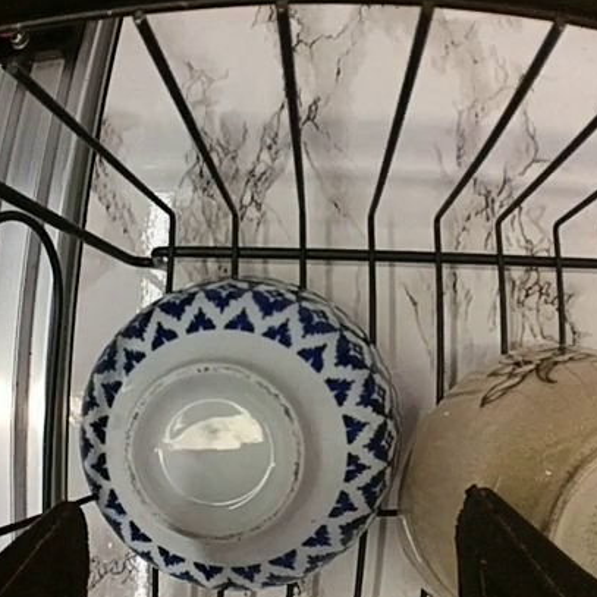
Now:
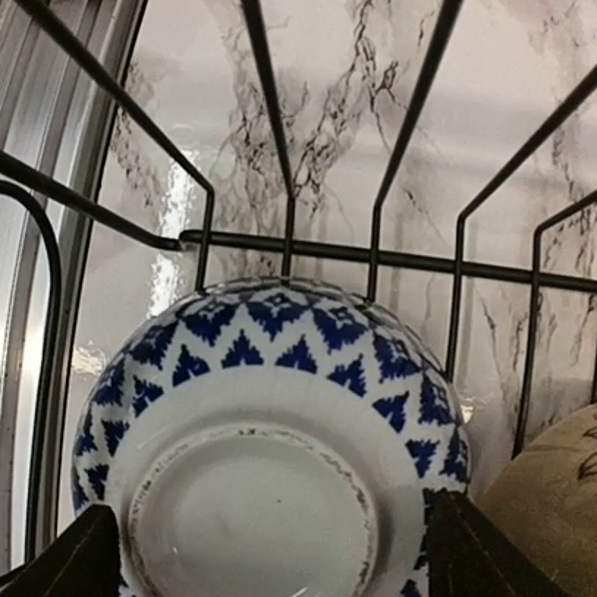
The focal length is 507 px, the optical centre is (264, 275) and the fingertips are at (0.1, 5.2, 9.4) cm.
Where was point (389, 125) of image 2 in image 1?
[314, 150]
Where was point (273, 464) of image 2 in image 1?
[224, 394]
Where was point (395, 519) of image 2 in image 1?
[319, 434]
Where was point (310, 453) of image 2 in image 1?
[248, 381]
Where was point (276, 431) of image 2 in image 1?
[223, 367]
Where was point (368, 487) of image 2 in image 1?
[292, 405]
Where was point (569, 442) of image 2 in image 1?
[477, 383]
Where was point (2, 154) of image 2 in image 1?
[7, 188]
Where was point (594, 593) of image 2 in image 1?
[500, 492]
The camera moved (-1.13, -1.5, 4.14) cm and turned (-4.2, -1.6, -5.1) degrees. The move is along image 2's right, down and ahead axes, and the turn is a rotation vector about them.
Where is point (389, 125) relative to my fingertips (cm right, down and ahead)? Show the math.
Match in image 1: (314, 150)
Lens distortion: too large to triangulate
Depth by eye ≈ 17.8 cm
Right of the camera ≈ 4.6 cm
Down from the camera ≈ -5.5 cm
From the fingertips = (right, down, depth) - fingertips = (4.6, -5.5, 17.8) - (0.1, 5.2, 9.4) = (4.5, -10.7, 8.4) cm
Between the fingers? no
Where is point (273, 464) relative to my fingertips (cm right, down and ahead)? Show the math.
Match in image 1: (224, 394)
Lens distortion: small
Corrected for the turn = (224, 394) rotated by (4.2, 1.6, 5.1) degrees = (230, 352)
Shift in y = 352 - 464 = -112 px
Pixels from centre = 352 - 275 = 77 px
Depth = (focal length * move down - pixels from centre * move ahead) / shift = (507 * (-1.5) - 77 * 4.14) / (-112) = (-760.5 - 318.78) / (-112) = -1079.28 / (-112) = 9.6 cm
Right of the camera ≈ 0.2 cm
Down from the camera ≈ 3.8 cm
From the fingertips = (right, down, depth) - fingertips = (0.2, 3.8, 9.6) - (0.1, 5.2, 9.4) = (0.1, -1.4, 0.2) cm
Between the fingers? maybe
